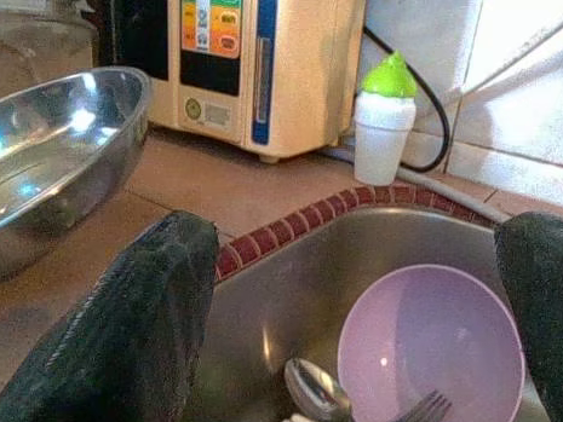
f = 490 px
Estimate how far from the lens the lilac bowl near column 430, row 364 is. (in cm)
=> 38.4 cm
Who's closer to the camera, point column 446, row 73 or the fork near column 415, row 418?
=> The fork near column 415, row 418
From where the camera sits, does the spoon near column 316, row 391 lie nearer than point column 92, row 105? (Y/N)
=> N
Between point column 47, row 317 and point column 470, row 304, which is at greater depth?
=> Point column 470, row 304
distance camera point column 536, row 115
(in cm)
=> 43.5 cm
